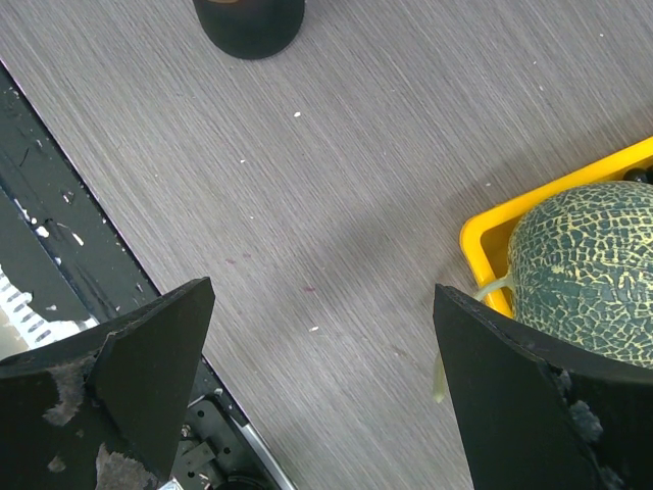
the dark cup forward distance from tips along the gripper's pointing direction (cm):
22.4
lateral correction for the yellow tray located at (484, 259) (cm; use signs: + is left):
-11.2
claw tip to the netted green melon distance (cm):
14.4
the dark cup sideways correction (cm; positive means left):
5.5
